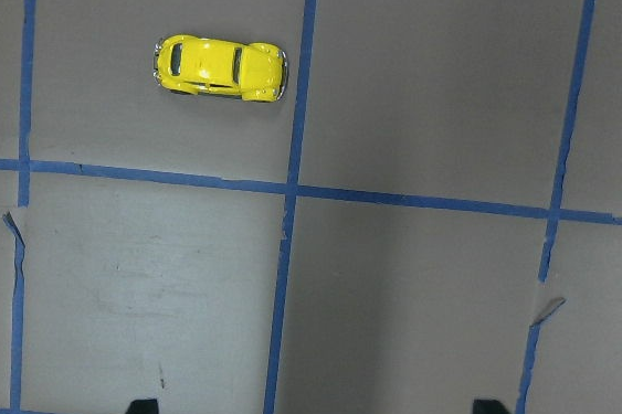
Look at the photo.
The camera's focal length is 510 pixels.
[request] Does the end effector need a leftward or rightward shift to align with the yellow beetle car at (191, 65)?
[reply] left
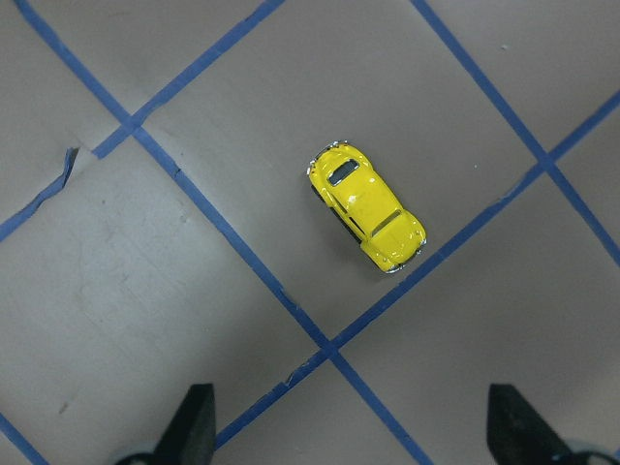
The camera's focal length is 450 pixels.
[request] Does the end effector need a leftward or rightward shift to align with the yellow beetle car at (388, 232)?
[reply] right
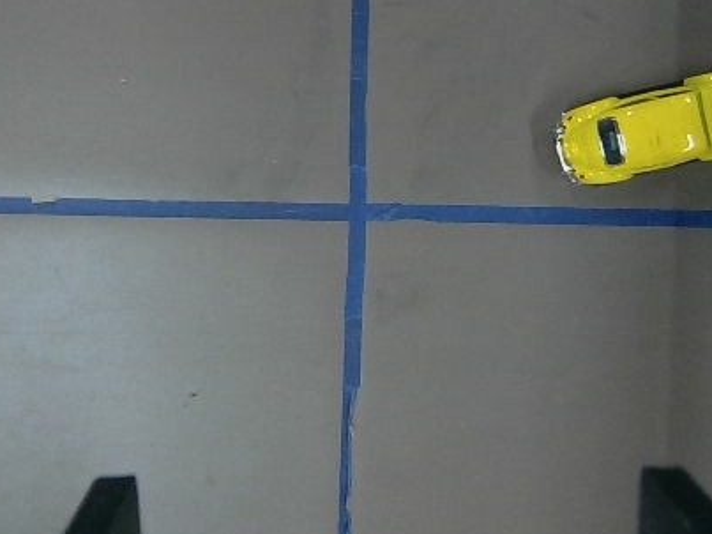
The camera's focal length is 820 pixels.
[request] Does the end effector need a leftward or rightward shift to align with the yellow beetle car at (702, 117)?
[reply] right
